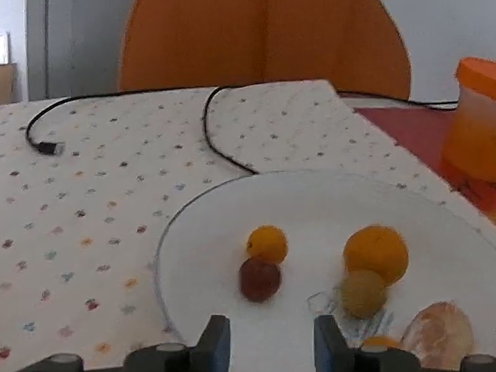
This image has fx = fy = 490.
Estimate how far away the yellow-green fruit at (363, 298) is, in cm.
27.6
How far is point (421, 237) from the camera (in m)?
0.316
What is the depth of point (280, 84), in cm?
57.5
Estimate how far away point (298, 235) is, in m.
0.315
